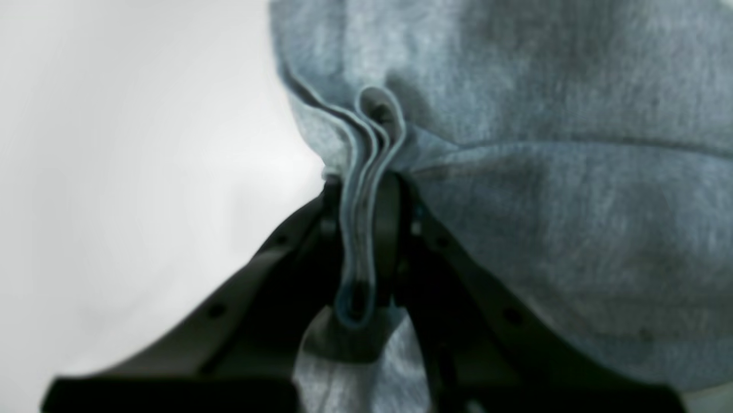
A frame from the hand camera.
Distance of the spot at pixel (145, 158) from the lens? 12.9 centimetres
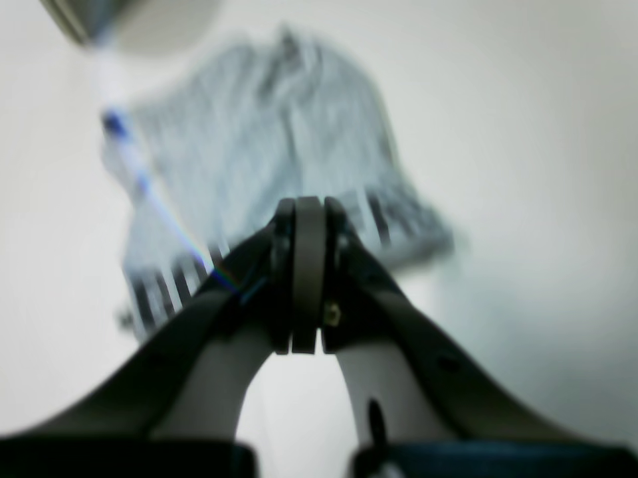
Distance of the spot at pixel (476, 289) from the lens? 23.7 centimetres
